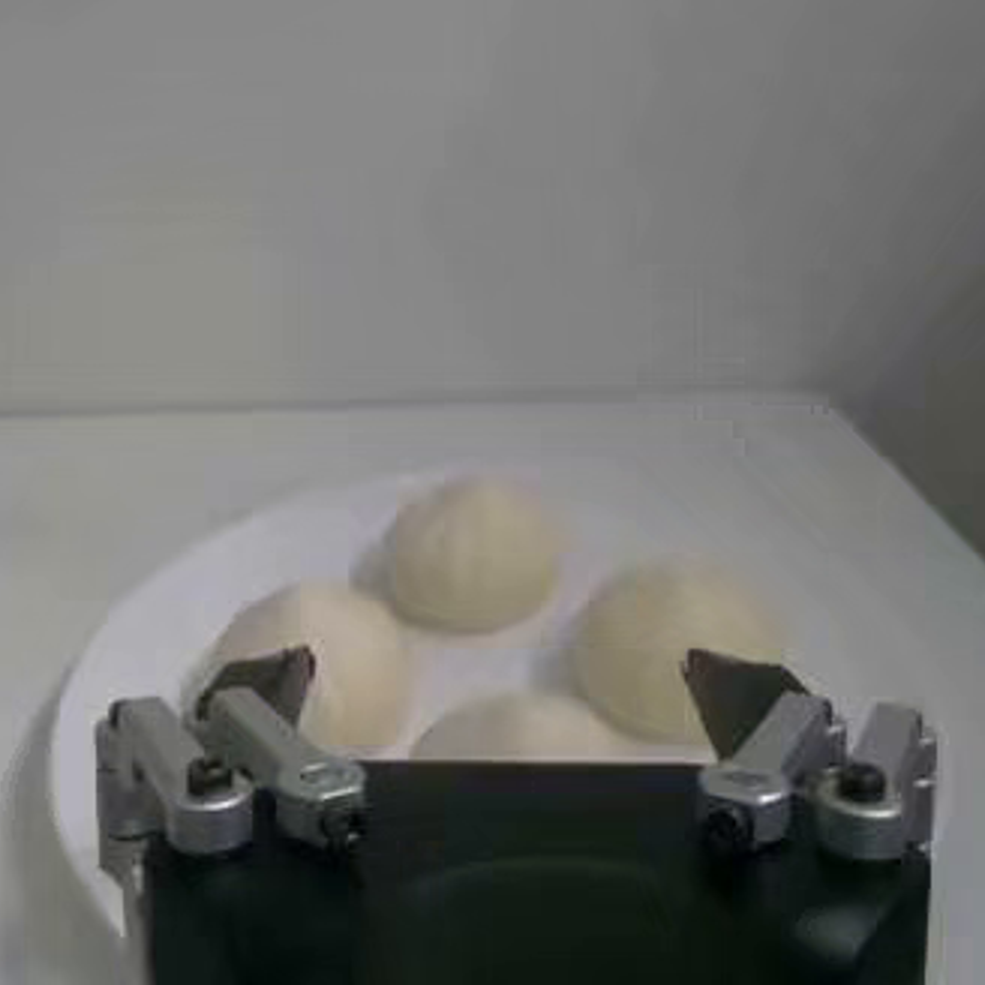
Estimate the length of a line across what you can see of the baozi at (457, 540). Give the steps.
Real size ≈ 7.0 cm
Endpoints: (430, 490), (506, 627)
Size in the image = sqrt((506 - 430)^2 + (627 - 490)^2) = 157 px
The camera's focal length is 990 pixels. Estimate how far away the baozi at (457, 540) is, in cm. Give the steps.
Distance from the camera = focal length * real size / size in the image = 990 * 7.0 / 157 = 44.1 cm
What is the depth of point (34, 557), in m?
0.503
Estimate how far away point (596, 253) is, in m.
0.647
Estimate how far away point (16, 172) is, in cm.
60.1
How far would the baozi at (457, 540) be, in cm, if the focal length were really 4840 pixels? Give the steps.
Distance from the camera = focal length * real size / size in the image = 4840 * 7.0 / 157 = 215.8 cm
